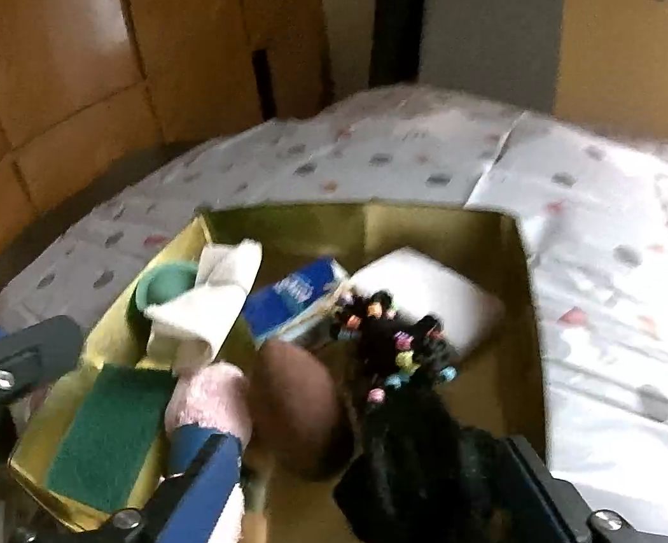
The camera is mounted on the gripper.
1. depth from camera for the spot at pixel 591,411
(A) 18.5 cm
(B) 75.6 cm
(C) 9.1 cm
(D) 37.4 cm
A
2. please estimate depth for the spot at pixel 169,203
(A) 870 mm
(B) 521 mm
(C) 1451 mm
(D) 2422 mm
B
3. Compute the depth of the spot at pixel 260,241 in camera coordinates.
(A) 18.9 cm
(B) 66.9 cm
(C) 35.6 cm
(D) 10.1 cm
C
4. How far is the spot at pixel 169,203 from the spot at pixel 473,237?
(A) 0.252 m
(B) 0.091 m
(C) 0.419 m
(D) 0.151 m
C
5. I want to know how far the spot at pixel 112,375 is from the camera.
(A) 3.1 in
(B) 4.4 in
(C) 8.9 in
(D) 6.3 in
C
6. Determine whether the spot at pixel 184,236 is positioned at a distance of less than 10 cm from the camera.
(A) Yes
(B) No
B
